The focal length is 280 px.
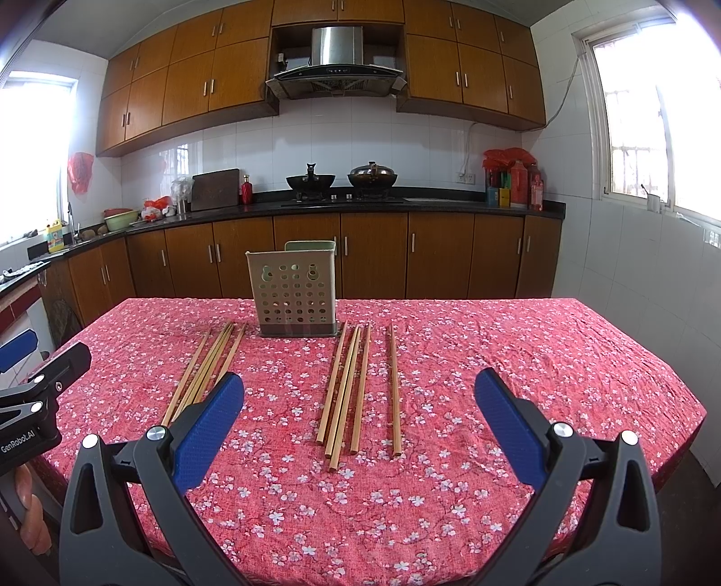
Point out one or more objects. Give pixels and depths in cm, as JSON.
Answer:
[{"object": "pale green perforated utensil holder", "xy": [294, 296], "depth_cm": 39.4}, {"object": "red floral cloth", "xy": [495, 359], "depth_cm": 34.9}]

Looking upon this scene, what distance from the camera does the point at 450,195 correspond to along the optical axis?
1.90 m

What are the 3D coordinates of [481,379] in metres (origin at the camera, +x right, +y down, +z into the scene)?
(0.049, 0.035, 0.100)

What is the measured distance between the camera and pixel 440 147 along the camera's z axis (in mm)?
1787

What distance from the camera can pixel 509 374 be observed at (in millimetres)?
315

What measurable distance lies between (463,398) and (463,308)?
26.7cm

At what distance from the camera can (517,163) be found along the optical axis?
1525mm

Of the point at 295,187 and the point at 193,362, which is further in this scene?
the point at 295,187

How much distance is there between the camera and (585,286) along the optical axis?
1307 millimetres

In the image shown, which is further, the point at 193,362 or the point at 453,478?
the point at 193,362

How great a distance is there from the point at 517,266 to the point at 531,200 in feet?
1.58

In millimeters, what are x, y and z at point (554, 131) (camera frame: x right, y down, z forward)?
(1370, -1133, 1348)

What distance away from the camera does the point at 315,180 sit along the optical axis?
146.3 cm

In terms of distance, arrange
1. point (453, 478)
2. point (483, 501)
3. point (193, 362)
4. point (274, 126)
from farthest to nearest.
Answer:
point (274, 126), point (193, 362), point (453, 478), point (483, 501)

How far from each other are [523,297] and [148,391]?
195.3 centimetres

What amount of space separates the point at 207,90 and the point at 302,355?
1849 mm

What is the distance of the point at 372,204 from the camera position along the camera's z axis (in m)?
1.42

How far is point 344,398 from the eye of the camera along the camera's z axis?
0.29 metres
